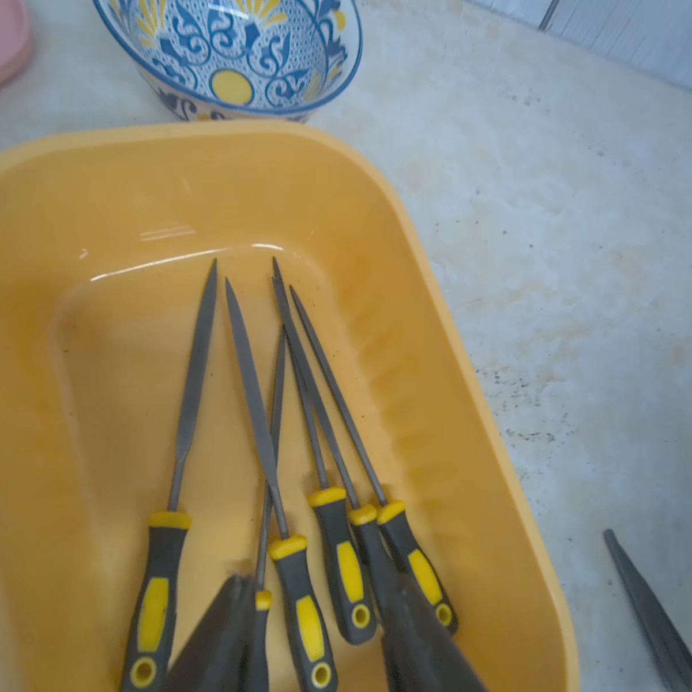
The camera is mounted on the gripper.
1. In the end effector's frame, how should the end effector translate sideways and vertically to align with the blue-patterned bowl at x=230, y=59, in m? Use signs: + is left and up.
[0.041, 0.131]
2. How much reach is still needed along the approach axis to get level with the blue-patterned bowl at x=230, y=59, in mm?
203
